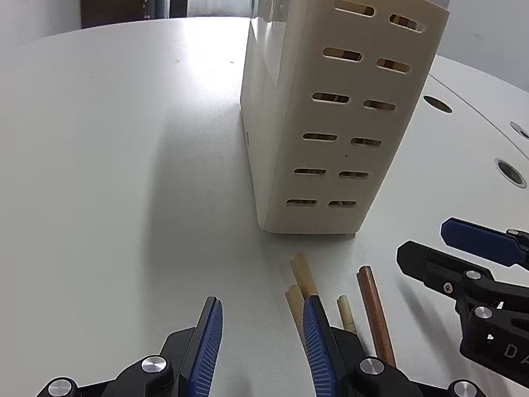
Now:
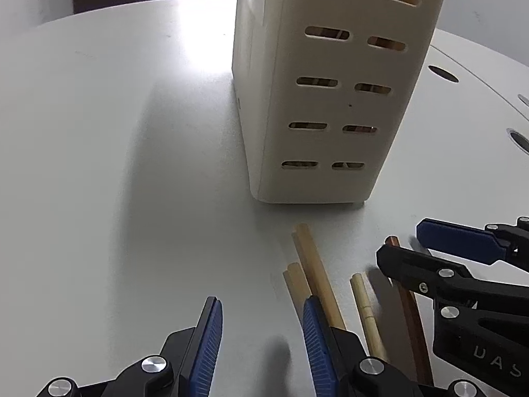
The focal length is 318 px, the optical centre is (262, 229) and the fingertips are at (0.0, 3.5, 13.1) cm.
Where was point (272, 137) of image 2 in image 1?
[279, 179]
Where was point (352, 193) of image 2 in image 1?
[345, 226]
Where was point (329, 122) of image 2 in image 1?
[328, 168]
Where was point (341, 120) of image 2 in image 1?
[338, 167]
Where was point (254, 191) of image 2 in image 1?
[260, 222]
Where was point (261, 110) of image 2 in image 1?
[274, 156]
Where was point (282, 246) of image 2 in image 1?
[281, 272]
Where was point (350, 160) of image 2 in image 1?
[345, 199]
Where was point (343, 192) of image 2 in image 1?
[338, 225]
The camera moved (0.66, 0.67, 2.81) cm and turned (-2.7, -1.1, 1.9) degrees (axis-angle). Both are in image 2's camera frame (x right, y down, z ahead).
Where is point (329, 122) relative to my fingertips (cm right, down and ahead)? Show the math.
In image 1: (328, 168)
Lens distortion: too large to triangulate
Depth ≈ 13.3 cm
Right of the camera ≈ 3.0 cm
Down from the camera ≈ -4.8 cm
Offset = (right, down, depth) − fingertips = (3.0, -4.8, 13.3) − (0.0, 3.5, 13.1) = (3.0, -8.3, 0.2) cm
Between the fingers? no
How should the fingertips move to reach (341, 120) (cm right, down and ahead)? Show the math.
In image 1: (338, 167)
Lens distortion: too large to triangulate
Depth ≈ 13.2 cm
Right of the camera ≈ 3.5 cm
Down from the camera ≈ -4.8 cm
Offset = (right, down, depth) − fingertips = (3.5, -4.8, 13.2) − (0.0, 3.5, 13.1) = (3.5, -8.3, 0.1) cm
Between the fingers? no
